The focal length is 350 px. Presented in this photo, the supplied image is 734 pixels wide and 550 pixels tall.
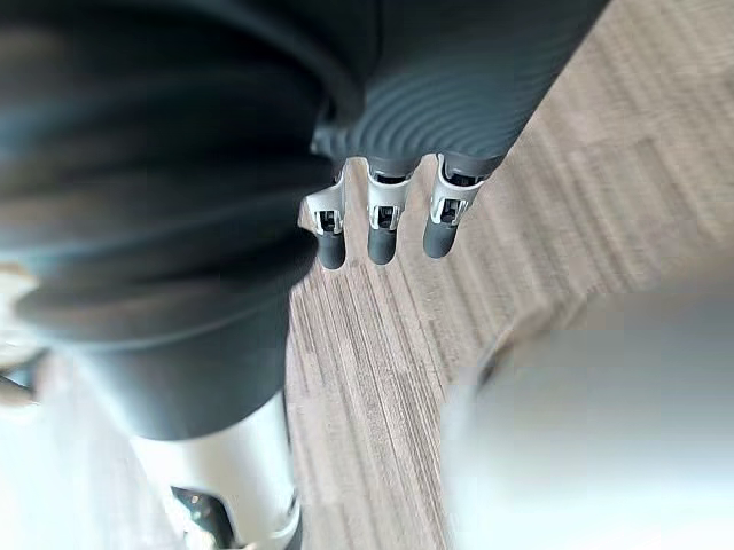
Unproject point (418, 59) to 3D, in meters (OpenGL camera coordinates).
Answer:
(0.011, 0.044, -0.065)

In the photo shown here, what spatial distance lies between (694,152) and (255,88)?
62.7cm

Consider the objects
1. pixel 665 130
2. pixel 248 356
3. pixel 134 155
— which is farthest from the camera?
pixel 665 130

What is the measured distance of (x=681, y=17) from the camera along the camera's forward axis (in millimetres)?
456

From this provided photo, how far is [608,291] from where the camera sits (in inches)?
19.45

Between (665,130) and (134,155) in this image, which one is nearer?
(134,155)

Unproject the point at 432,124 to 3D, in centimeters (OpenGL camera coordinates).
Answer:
(1.8, 4.0, -8.5)

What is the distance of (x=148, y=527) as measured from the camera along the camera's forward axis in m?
1.065

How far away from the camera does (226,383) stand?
0.202 feet

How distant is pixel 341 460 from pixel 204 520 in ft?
2.464

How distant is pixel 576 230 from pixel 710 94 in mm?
231

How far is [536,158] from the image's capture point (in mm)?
553

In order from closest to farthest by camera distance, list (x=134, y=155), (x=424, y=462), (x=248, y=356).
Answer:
(x=134, y=155)
(x=248, y=356)
(x=424, y=462)

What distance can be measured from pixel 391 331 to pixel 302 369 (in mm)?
261

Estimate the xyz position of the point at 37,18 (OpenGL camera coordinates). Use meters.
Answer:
(-0.034, 0.029, -0.035)

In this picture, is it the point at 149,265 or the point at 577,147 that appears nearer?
the point at 149,265

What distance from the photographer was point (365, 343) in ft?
2.375

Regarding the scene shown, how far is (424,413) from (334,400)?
214 millimetres

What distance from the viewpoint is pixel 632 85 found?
48.7 centimetres

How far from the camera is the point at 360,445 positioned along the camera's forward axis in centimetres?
72.3

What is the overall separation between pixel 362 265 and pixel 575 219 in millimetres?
386

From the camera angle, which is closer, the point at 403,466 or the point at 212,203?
the point at 212,203

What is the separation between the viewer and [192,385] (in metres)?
0.059
